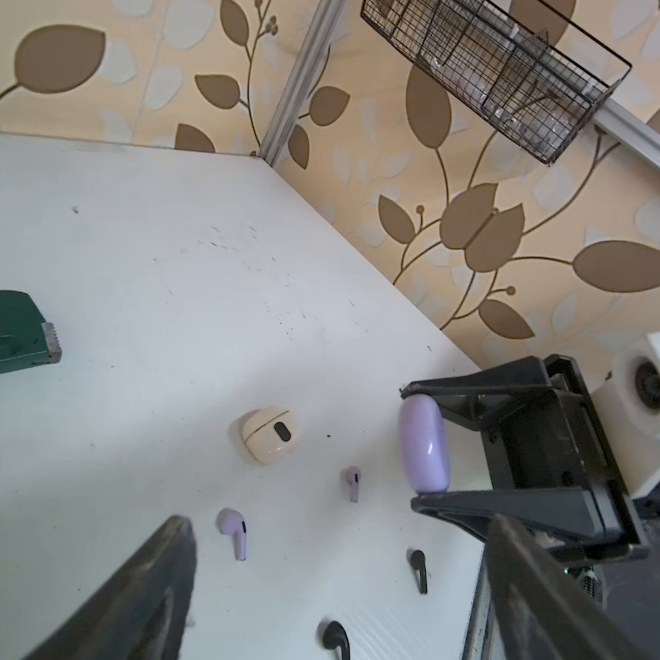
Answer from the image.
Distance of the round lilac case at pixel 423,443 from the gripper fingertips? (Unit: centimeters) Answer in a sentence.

The round lilac case at pixel 423,443 sits 10.6cm from the gripper's fingertips.

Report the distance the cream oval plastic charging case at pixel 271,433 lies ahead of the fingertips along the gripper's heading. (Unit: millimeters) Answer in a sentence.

Along the tool axis, the cream oval plastic charging case at pixel 271,433 sits beyond the tool tip by 190mm.

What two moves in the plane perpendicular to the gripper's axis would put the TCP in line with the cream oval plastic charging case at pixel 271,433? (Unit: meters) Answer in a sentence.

The sideways and vertical offset from the gripper's axis to the cream oval plastic charging case at pixel 271,433 is 0.062m to the left and 0.140m down.

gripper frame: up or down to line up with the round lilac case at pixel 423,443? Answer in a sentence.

In the gripper's frame, the vertical direction toward the round lilac case at pixel 423,443 is down.

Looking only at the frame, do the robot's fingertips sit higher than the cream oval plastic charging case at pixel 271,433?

No.

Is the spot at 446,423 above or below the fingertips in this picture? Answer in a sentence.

The spot at 446,423 appears above the fingertips in the picture.

